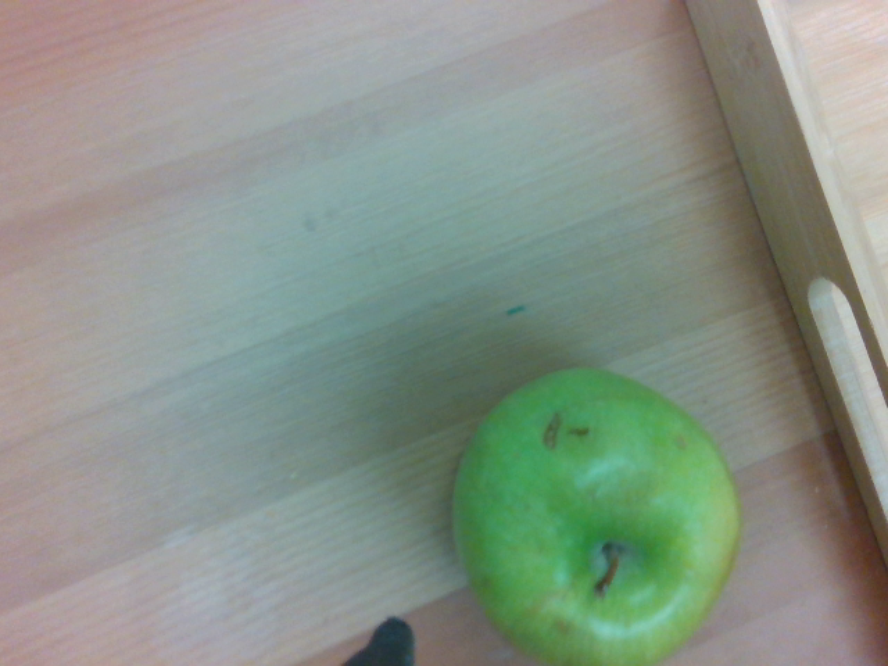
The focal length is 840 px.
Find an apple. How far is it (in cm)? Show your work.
Position in the image: (597, 515)
Edges: (469, 445), (715, 601)
Apparent size = √((715 - 469)² + (601 - 445)²) = 291 px
Physical size ≈ 6.1 cm
Depth = focal length × physical size / apparent size = 840 × 6.1 / 291 = 17.6 cm
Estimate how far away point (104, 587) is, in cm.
21.3
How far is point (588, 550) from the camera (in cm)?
17.5
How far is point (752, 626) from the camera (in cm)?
22.9
